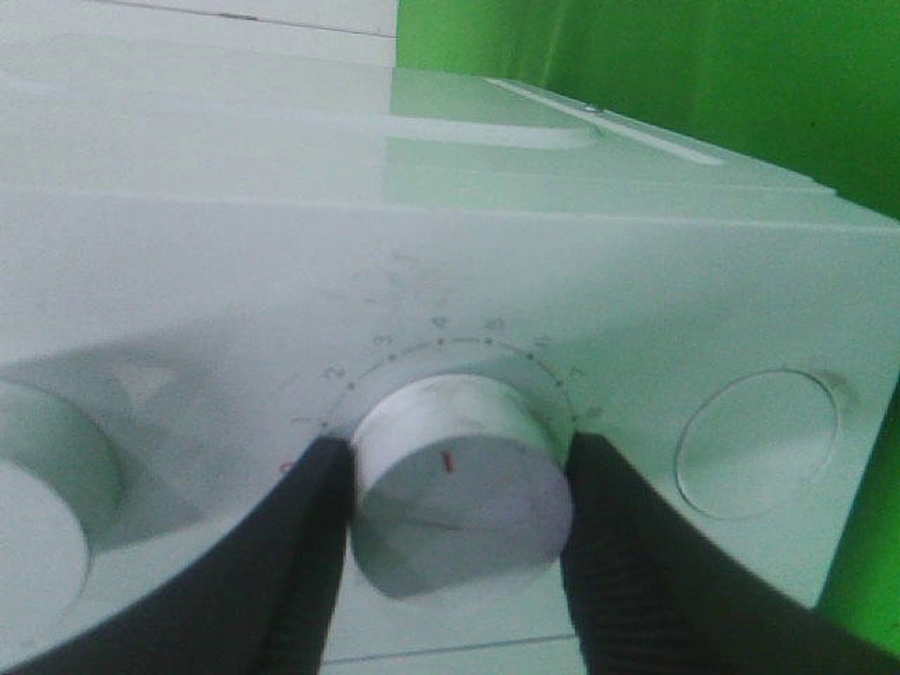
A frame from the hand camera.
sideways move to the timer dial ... right by 2 millimetres
